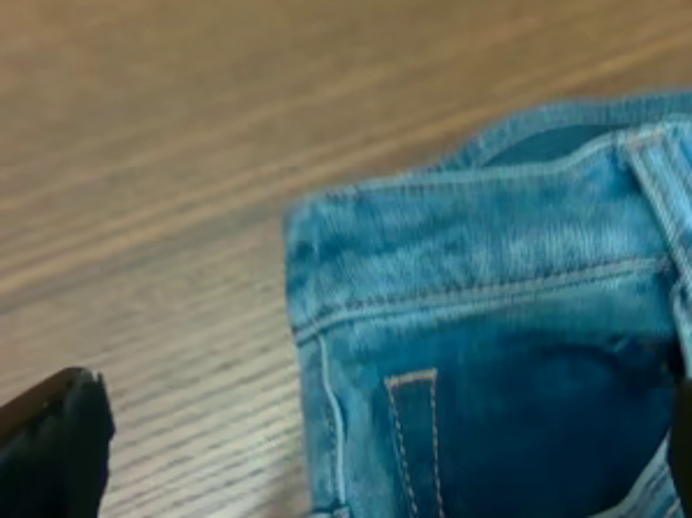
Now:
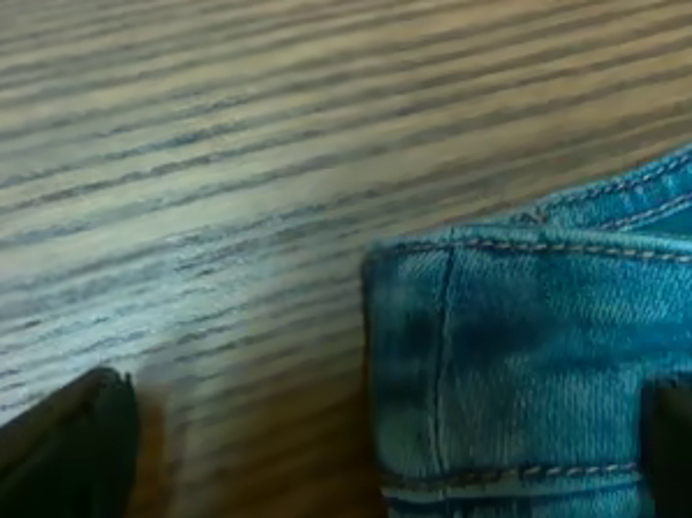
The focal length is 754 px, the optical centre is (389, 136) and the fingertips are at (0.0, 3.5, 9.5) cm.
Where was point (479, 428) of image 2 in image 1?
[328, 289]
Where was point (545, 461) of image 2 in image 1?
[359, 299]
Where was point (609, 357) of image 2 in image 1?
[392, 245]
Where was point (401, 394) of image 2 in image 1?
[296, 284]
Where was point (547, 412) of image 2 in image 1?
[360, 276]
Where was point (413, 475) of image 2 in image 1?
[302, 323]
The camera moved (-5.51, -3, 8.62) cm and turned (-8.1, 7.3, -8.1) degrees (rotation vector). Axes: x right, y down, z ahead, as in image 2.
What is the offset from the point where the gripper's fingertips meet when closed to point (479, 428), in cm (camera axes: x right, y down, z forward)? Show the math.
Same point in image 1: (328, 289)
Lens distortion: small
With the camera's turn undone = (328, 289) rotated by (8.1, -7.3, 8.1) degrees = (218, 166)
Parallax in y = 166 - 428 = -262 px
Pixels from centre = 166 - 136 = 30 px
Depth = (focal length * move down - pixels from centre * move ahead) / parallax = (754 * (-3) - 30 * 8.62) / (-262) = (-2262 - 258.6) / (-262) = -2520.6 / (-262) = 9.6 cm
Right of the camera = (x - centre x) * depth / focal length = (479 - 389) * 9.6 / 754 = 1.1 cm
Down from the camera = (y - centre y) * depth / focal length = (428 - 136) * 9.6 / 754 = 3.7 cm
From the fingertips = (right, down, depth) - fingertips = (1.1, 3.7, 9.6) - (0.0, 3.5, 9.5) = (1.1, 0.2, 0.1) cm
Is that point where the fingertips would close? yes
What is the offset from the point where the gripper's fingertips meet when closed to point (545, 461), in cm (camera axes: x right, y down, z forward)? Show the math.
Same point in image 1: (359, 299)
Lens distortion: small
With the camera's turn undone = (359, 299) rotated by (8.1, -7.3, 8.1) degrees = (248, 179)
Parallax in x = 248 - 545 = -297 px
Pixels from centre = 248 - 389 = -141 px
Depth = (focal length * move right - pixels from centre * move ahead) / parallax = (754 * (-5.51) - (-141) * 8.62) / (-297) = (-4154.54 - (-1215.42)) / (-297) = -2939.12 / (-297) = 9.9 cm
Right of the camera = (x - centre x) * depth / focal length = (545 - 389) * 9.9 / 754 = 2.0 cm
Down from the camera = (y - centre y) * depth / focal length = (461 - 136) * 9.9 / 754 = 4.3 cm
From the fingertips = (right, down, depth) - fingertips = (2.0, 4.3, 9.9) - (0.0, 3.5, 9.5) = (2.0, 0.8, 0.4) cm
Is that point where the fingertips would close? maybe
